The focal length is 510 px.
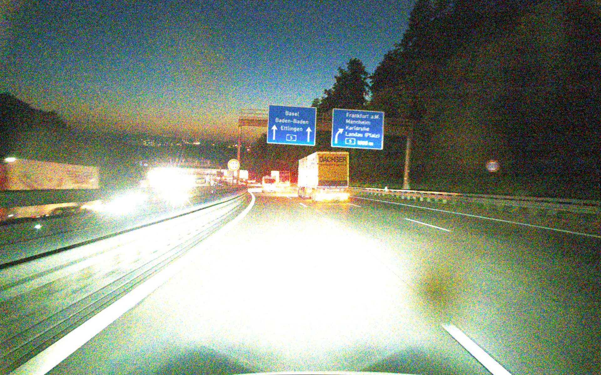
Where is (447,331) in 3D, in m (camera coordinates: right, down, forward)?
(1.49, 1.47, 5.33)

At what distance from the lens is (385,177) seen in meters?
69.6

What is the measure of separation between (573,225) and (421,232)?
21.4 feet

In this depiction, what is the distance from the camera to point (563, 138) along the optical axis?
33607 millimetres

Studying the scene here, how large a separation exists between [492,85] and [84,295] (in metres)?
57.8

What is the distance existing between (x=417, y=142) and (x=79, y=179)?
1801 inches

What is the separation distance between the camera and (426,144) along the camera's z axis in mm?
66410

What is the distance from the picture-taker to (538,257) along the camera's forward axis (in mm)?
10738

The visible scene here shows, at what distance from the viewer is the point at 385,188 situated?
58571 millimetres

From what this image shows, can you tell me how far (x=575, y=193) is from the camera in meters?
26.2

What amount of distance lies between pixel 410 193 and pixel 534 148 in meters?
15.6

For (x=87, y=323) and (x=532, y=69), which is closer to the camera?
(x=87, y=323)

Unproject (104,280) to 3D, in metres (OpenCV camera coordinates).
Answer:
(-3.15, 1.43, 7.91)

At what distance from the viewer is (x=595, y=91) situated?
34.8 m

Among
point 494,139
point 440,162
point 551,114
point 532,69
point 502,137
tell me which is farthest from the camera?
point 532,69

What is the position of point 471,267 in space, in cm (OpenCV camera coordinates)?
(312, 148, 947)

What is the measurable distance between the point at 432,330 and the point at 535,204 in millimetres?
23686

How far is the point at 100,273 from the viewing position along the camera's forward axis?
8171 mm

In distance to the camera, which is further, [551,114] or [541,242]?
[551,114]

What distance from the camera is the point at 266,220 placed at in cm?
2151

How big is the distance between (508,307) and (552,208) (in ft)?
69.9

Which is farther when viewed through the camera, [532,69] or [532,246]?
[532,69]

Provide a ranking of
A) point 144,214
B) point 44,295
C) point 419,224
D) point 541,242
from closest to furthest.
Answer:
1. point 44,295
2. point 144,214
3. point 541,242
4. point 419,224
